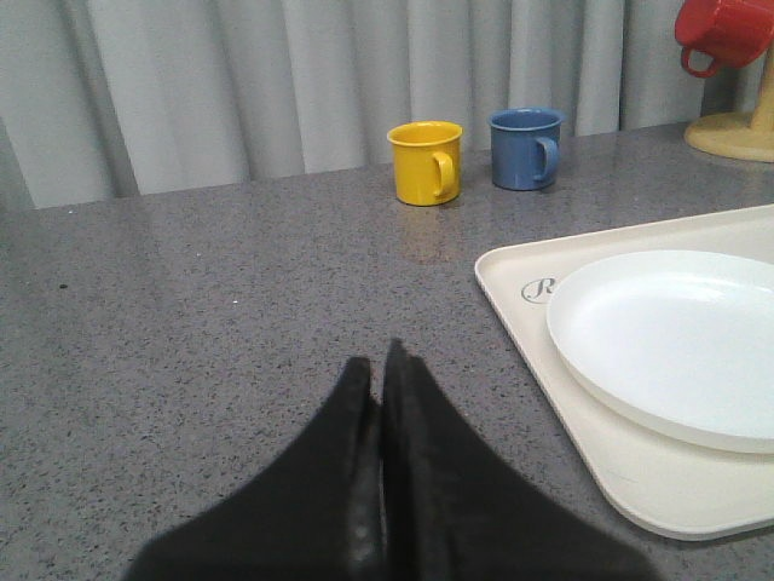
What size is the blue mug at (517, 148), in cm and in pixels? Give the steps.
True size ≈ 7.2 cm
Opposite edges: (491, 148), (558, 148)
Size in pixels = 558 - 491 = 67 px
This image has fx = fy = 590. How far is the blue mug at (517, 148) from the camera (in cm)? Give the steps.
Distance from the camera = focal length · true size / size in pixels = 590 · 7.2 / 67 = 63.4 cm
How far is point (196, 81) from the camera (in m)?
0.659
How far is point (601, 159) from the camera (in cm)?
68.3
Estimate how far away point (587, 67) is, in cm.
72.4
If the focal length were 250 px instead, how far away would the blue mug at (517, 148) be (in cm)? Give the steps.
Distance from the camera = focal length · true size / size in pixels = 250 · 7.2 / 67 = 26.9 cm
